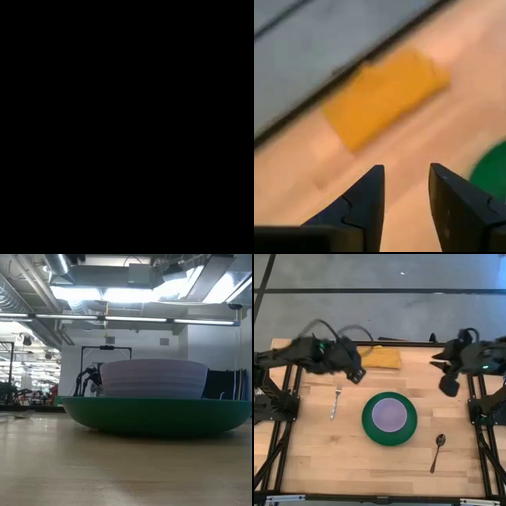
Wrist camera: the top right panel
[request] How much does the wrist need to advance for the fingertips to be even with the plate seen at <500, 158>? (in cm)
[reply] Close to 27.3 centimetres.
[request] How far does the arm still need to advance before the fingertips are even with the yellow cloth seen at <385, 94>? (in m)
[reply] The yellow cloth seen at <385, 94> is 0.377 metres ahead.
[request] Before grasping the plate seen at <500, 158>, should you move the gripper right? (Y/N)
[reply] Y.
